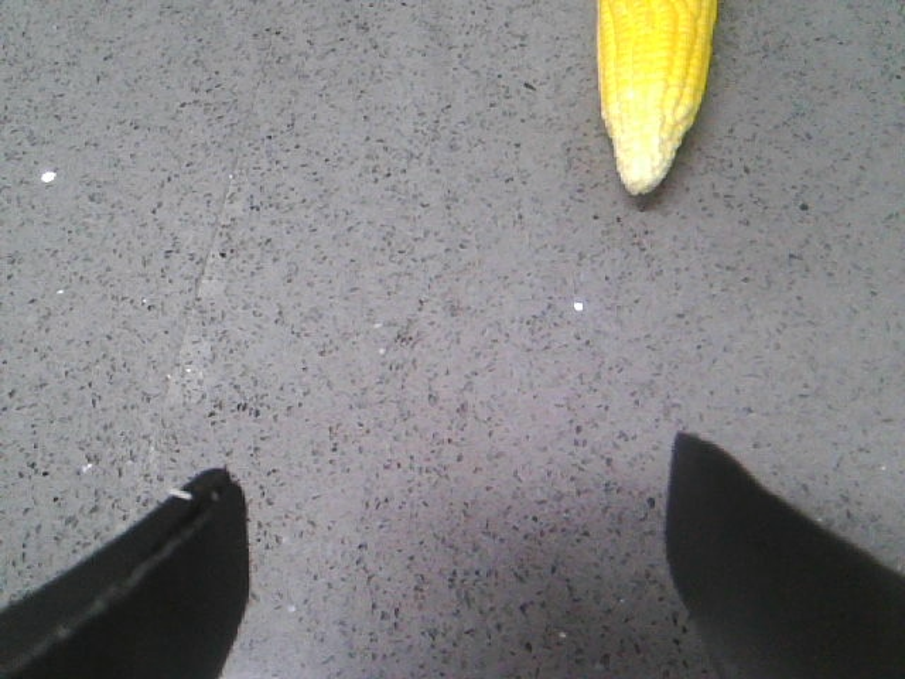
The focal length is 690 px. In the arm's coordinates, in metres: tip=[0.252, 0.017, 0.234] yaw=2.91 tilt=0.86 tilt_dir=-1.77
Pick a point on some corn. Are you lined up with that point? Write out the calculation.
Corn: at (651, 78)
Where the gripper would land, going straight down: (484, 604)
Offset right in the image ~ 0.074 m
Offset up in the image ~ 0.183 m
Image right, in the arm's axes = (cos(yaw), sin(yaw)) = (cos(2.91), sin(2.91)) = (-0.973, 0.230)
Image up, in the arm's axes = (-sin(yaw), cos(yaw)) = (-0.230, -0.973)
Move = offset right * image right + offset up * image up = 0.074 * (-0.973, 0.230) + 0.183 * (-0.230, -0.973) = (-0.114, -0.161) m
Goal = tip + move = (0.252, 0.017) + (-0.114, -0.161) = (0.138, -0.144) m
Length of the move = sqrt((-0.114)**2 + (-0.161)**2) = 0.197 m
Lined up (within 0.02 m)? 0.197 >= 0.02, so no
